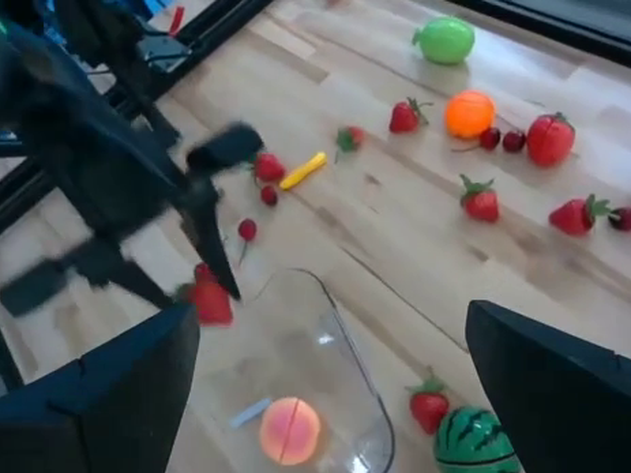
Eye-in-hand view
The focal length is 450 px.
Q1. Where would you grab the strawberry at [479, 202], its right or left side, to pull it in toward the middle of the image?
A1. left

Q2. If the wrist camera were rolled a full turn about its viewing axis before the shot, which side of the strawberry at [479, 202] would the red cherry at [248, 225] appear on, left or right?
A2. left

